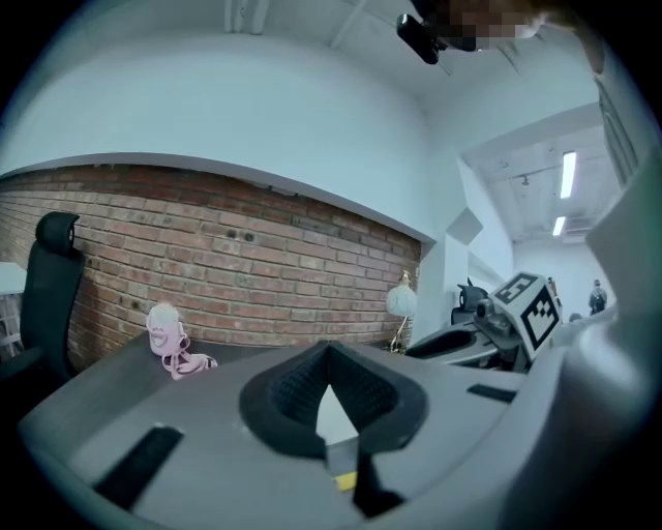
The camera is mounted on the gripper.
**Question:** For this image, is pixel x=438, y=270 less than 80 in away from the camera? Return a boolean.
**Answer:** True

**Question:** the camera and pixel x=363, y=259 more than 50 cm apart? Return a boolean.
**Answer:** True

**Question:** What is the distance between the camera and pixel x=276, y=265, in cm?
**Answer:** About 63.0 cm

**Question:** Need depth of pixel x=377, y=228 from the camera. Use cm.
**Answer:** About 86.8 cm

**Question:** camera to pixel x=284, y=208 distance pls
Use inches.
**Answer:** About 25.6 in

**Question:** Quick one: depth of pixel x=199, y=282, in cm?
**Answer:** About 49.6 cm

